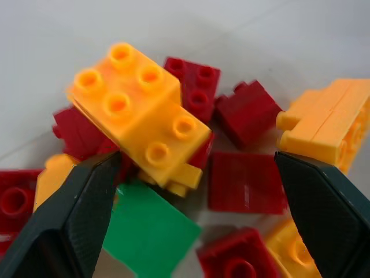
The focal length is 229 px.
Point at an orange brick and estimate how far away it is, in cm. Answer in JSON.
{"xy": [141, 110], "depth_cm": 8.7}
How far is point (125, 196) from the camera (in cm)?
10.2
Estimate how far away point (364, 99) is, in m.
0.103
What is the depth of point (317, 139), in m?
0.091
